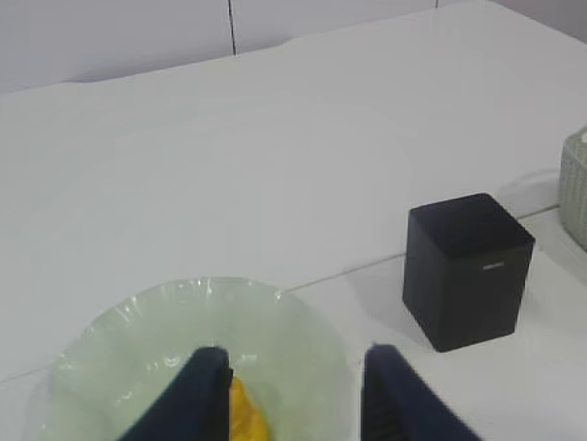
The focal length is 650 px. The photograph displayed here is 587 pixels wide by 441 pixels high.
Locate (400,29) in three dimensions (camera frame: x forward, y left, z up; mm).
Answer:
(1117, -184, 327)

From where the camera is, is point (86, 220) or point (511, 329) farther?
point (86, 220)

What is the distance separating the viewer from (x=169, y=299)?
540mm

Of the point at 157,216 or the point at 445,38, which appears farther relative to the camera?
the point at 445,38

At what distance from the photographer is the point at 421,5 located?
46.18 inches

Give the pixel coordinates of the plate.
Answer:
(113, 354)

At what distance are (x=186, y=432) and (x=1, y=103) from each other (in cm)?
98.7

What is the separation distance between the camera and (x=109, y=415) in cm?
49.3

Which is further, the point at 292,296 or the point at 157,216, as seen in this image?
the point at 157,216

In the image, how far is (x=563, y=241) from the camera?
656 mm

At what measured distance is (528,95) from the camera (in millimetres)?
910

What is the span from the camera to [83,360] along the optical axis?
1.625ft

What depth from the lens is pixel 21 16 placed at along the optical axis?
0.924 m

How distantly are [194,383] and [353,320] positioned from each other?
0.487 m

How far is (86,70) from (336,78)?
38.8 centimetres

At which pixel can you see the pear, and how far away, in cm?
[245,428], 42.7 cm

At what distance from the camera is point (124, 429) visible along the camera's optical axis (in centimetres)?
49.0

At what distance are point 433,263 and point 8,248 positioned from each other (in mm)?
447

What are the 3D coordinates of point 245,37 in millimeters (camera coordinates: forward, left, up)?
(1074, 80, 303)
